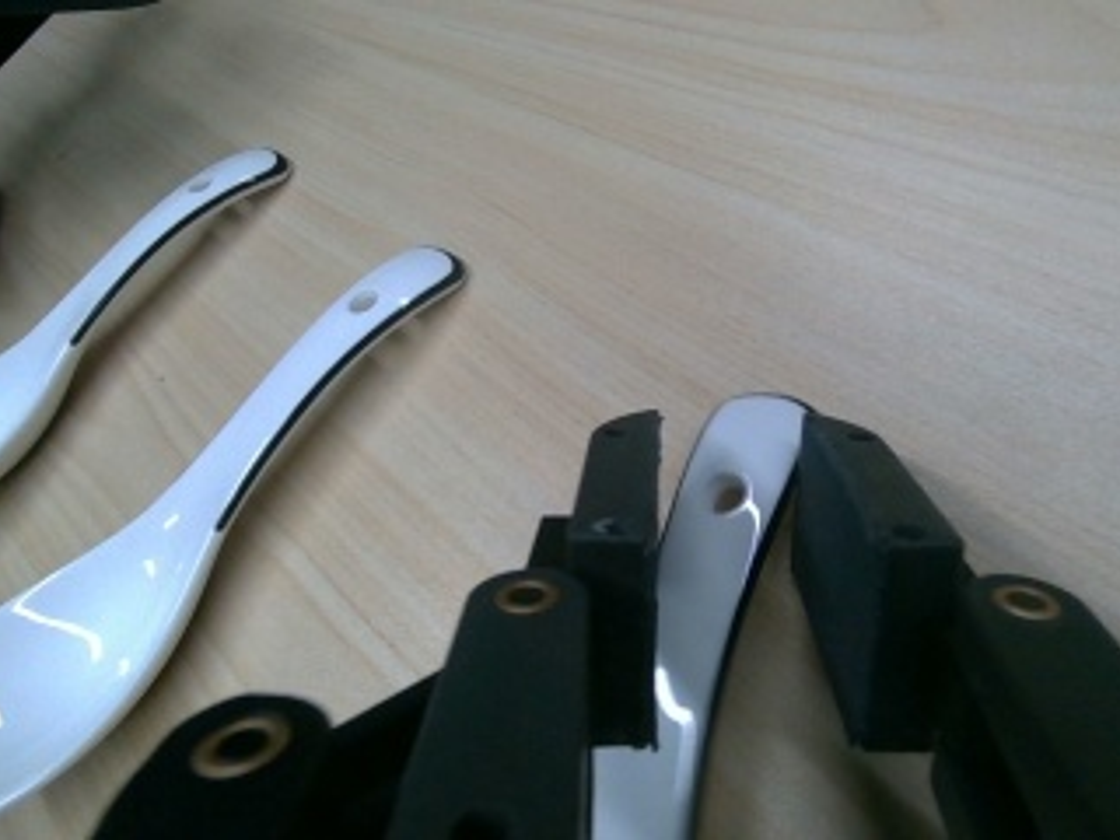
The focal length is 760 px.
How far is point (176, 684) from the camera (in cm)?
14.1
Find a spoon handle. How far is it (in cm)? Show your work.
Pixel: (421, 274)
Endpoints: (181, 516), (437, 252)
Apparent size = sqrt((437 - 181)**2 + (516 - 252)**2) = 368 px
Physical size ~ 7.1 cm
Distance = focal length * physical size / apparent size = 760 * 7.1 / 368 = 14.7 cm
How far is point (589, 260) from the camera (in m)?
0.15
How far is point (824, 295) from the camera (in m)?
0.13
